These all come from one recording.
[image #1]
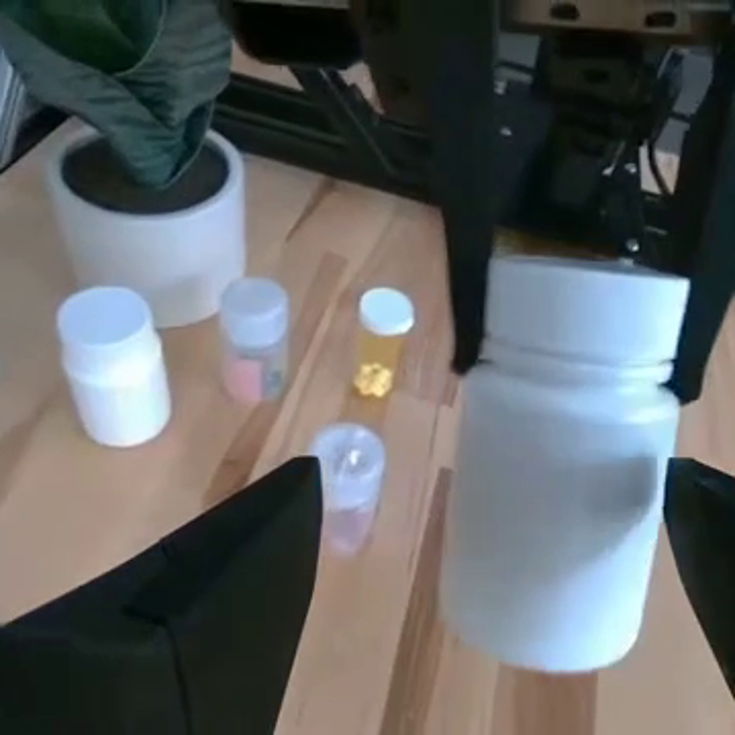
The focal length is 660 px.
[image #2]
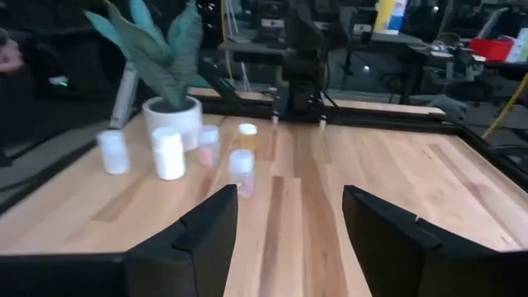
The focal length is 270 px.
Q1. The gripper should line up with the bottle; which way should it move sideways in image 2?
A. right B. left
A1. B

